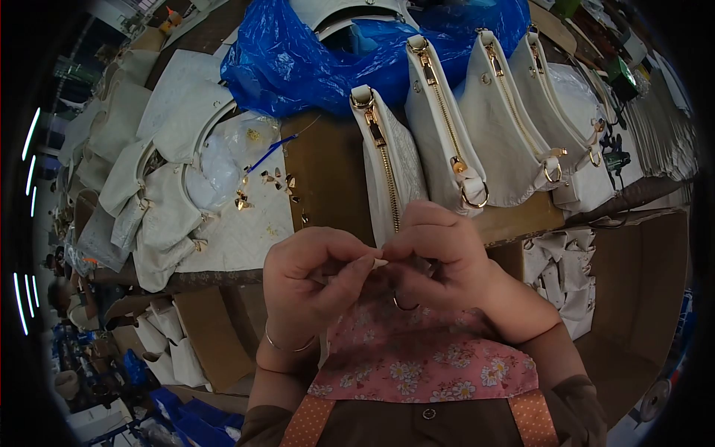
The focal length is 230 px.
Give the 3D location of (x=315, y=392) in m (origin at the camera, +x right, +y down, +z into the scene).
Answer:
(-0.045, 0.165, 0.183)

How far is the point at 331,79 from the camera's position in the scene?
10.42 inches

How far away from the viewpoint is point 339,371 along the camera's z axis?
215 mm

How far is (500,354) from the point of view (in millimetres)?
177

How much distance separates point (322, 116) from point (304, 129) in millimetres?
40

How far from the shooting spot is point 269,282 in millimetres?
147

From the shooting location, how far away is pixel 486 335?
10.44 inches

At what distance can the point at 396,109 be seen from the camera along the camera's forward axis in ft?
1.005

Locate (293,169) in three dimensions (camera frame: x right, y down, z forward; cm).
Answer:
(-11.7, -10.0, 37.7)

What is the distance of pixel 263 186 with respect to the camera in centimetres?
38.7

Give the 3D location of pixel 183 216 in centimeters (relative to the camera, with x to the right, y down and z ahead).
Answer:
(-34.7, -2.3, 35.1)

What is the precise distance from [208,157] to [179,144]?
0.095m

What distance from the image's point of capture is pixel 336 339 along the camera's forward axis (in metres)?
0.390

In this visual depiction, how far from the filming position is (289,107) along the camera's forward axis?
0.329 meters
